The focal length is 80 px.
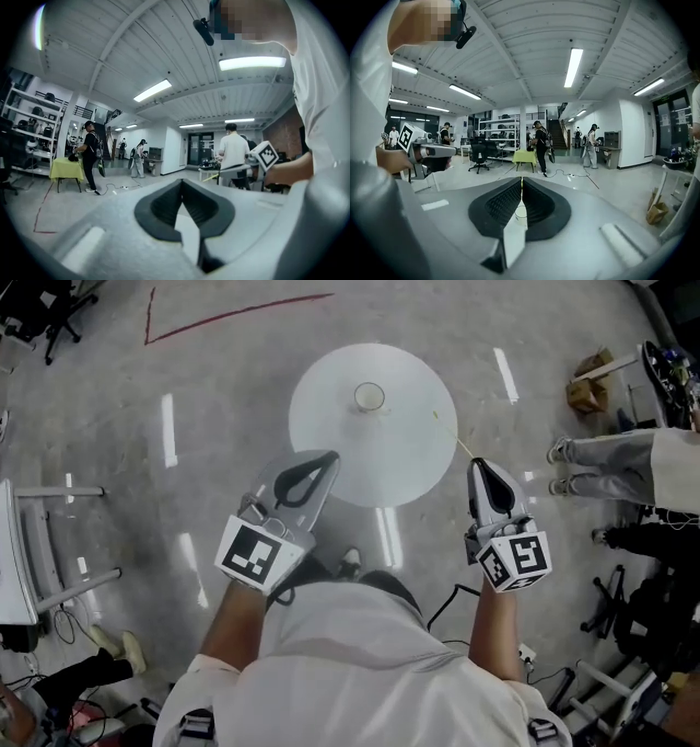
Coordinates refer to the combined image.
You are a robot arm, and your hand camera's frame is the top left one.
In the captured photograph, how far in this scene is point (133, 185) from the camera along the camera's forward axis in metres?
2.159

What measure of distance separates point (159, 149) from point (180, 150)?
1.385 meters

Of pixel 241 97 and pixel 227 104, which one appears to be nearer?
pixel 241 97

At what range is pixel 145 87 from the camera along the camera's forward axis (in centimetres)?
211.2

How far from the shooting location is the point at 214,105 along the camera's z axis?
9.254ft

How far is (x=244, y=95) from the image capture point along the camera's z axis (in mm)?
2016

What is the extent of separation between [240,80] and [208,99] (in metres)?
1.213

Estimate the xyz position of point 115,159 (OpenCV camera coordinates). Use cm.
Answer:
(-352.2, 120.5, 406.3)

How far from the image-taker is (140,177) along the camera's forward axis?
2904 mm

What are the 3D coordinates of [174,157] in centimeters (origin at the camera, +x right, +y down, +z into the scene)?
(-10.0, 95.9, 430.1)

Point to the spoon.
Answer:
(210, 177)

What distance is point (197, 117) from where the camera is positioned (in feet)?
13.053

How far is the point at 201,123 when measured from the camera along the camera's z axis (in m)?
4.272

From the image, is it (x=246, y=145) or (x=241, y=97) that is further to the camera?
(x=241, y=97)

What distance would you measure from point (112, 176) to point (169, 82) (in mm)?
3455

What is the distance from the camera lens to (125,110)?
9.948ft

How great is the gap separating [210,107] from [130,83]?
289.1cm

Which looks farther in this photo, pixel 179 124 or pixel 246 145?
pixel 179 124
